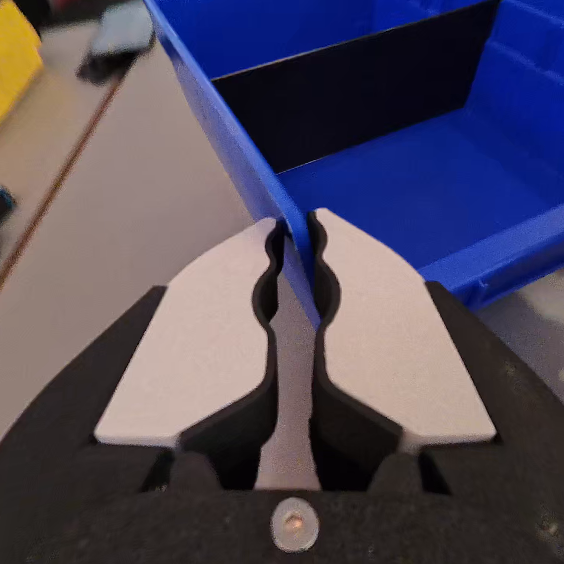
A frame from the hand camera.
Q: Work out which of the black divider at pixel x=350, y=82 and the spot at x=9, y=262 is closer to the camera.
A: The black divider at pixel x=350, y=82.
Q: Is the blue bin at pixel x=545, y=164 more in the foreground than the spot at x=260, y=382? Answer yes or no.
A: No.
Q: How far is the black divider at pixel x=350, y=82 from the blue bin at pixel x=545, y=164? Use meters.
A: About 0.136 m.
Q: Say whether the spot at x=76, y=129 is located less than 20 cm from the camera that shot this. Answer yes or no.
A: No.
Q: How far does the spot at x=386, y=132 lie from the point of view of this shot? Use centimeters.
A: About 27.2 cm.
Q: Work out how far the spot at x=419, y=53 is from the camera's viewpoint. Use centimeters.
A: About 23.2 cm.
